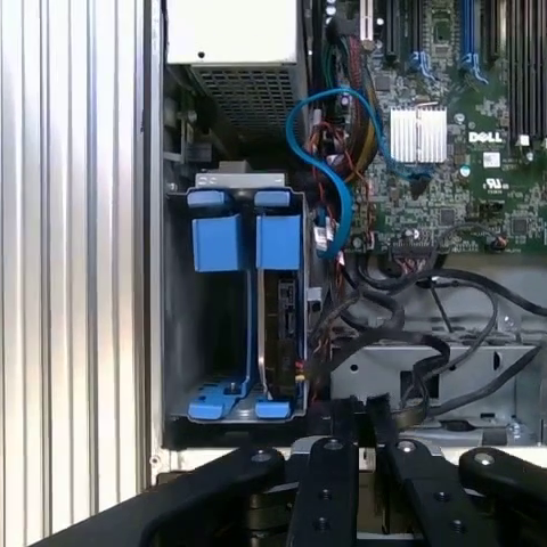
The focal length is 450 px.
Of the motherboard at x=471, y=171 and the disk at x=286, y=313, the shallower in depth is the disk.
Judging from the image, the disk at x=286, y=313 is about 6.3 cm long.
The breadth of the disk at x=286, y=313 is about 1.7 cm.
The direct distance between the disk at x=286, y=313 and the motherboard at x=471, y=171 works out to 21.4 cm.
